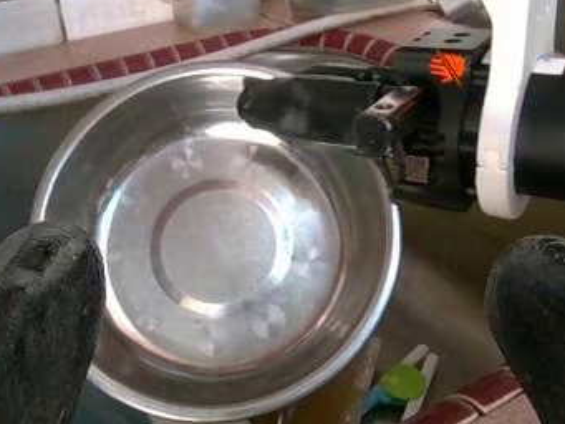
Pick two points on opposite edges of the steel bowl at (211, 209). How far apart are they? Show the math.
True size: about 14.4 cm
Edges: (162, 71), (283, 406)
Size in the image = sqrt((283 - 162)^2 + (406 - 71)^2) = 356 px
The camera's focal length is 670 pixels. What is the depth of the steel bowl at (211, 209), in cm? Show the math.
Depth = focal length * true size / size in the image = 670 * 14.4 / 356 = 27.1 cm
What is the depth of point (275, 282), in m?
0.281
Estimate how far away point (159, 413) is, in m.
0.247
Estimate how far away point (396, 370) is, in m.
0.397
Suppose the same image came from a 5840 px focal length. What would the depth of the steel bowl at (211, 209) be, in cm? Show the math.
Depth = focal length * true size / size in the image = 5840 * 14.4 / 356 = 236.2 cm
